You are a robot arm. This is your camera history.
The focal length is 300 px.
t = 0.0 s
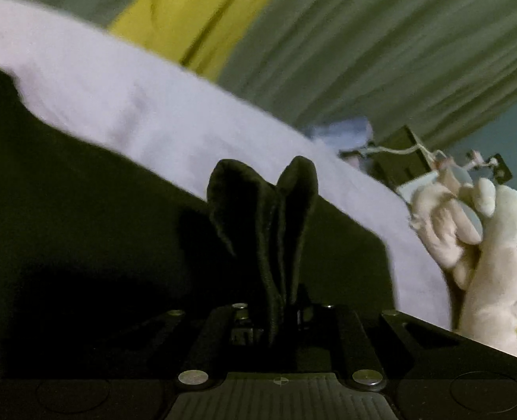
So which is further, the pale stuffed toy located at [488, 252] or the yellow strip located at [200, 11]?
Looking at the pale stuffed toy located at [488, 252] and the yellow strip located at [200, 11], the one further back is the yellow strip.
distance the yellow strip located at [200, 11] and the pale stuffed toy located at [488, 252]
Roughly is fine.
The pale stuffed toy located at [488, 252] lies at a distance from the yellow strip located at [200, 11] of about 943 millimeters.
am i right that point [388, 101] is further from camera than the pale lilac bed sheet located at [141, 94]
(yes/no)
yes
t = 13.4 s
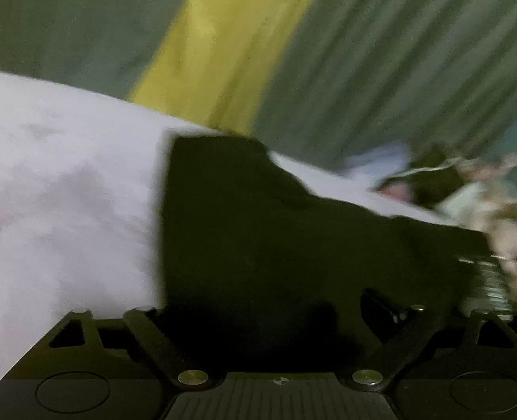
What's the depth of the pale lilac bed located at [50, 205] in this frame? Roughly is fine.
From where the picture was taken, the pale lilac bed located at [50, 205] is about 188 millimeters away.
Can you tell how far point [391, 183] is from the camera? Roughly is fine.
In camera coordinates, point [391, 183] has a depth of 1074 millimeters.
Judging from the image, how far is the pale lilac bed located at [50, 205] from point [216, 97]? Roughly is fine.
distance from the pale lilac bed located at [50, 205] to point [216, 97] is roughly 713 millimeters
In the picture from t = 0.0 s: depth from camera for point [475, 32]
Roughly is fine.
The distance from the camera to point [475, 32] comes out to 843 millimeters.
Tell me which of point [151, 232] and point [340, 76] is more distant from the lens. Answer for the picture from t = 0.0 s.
Of the pair point [151, 232] and point [340, 76], the one farther out is point [340, 76].
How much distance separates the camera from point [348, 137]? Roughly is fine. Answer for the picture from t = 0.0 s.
The camera sees point [348, 137] at a depth of 1261 millimeters.
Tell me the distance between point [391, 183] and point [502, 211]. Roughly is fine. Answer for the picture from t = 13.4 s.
The straight-line distance between point [391, 183] and point [502, 211] is 587 millimeters.
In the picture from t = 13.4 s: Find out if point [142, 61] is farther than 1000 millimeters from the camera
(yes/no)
no
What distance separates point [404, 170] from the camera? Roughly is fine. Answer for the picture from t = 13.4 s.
The camera sees point [404, 170] at a depth of 1182 millimeters.
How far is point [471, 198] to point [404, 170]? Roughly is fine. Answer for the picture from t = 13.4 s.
Point [404, 170] lies at a distance from point [471, 198] of about 543 millimeters.
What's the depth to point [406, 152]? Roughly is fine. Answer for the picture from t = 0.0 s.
The photo places point [406, 152] at a depth of 1270 millimeters.
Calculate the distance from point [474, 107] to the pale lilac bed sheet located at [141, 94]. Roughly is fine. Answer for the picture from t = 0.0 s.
The distance from point [474, 107] to the pale lilac bed sheet located at [141, 94] is 1700 millimeters.
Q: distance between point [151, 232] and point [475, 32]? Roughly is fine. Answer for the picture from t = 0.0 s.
Straight-line distance, point [151, 232] to point [475, 32]: 1433 millimeters.
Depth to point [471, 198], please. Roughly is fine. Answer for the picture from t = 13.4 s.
As far as I can tell, point [471, 198] is 661 millimeters from the camera.
